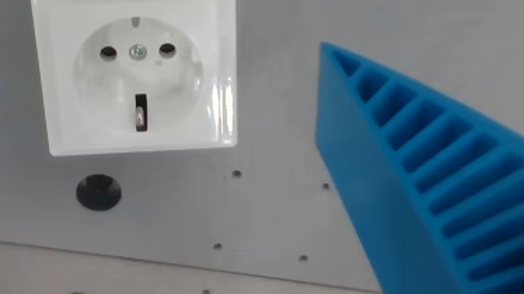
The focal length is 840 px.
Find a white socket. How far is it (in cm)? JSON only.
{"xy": [135, 4], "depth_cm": 25.1}
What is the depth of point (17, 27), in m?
0.304
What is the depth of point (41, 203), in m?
0.339
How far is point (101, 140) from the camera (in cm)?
27.2
